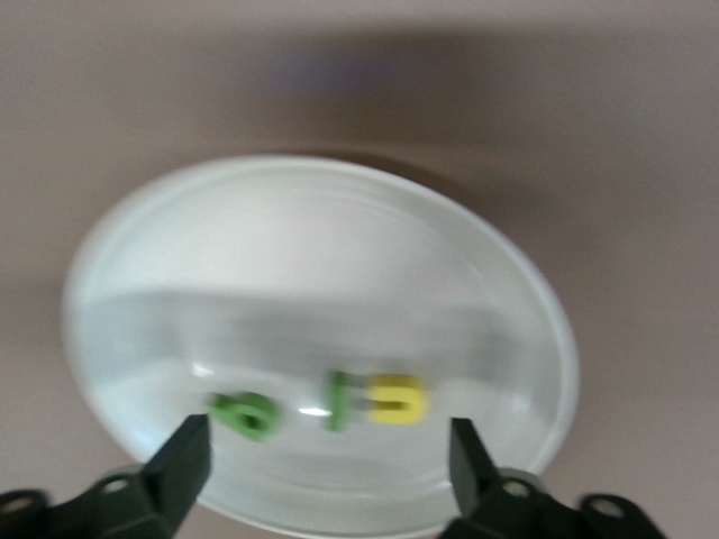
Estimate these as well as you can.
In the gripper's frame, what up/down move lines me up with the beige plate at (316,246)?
6.8 centimetres up

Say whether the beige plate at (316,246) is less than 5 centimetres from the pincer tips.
no

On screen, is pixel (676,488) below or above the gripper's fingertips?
below

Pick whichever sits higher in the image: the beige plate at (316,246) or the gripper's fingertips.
the beige plate at (316,246)

